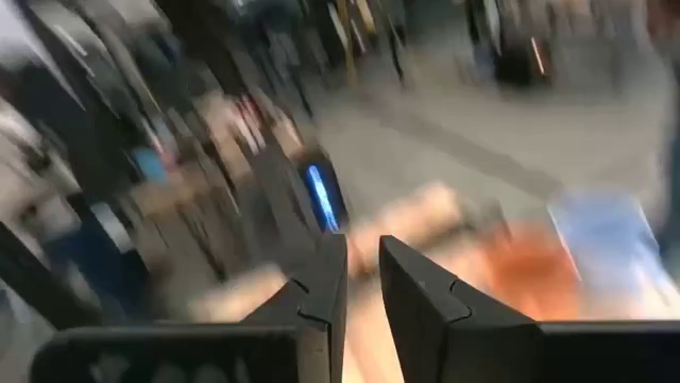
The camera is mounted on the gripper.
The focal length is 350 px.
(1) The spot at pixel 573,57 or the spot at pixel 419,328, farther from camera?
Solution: the spot at pixel 573,57
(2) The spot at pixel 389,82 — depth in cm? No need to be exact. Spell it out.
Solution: four hundred forty-eight centimetres
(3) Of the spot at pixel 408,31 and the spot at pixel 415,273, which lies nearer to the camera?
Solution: the spot at pixel 415,273
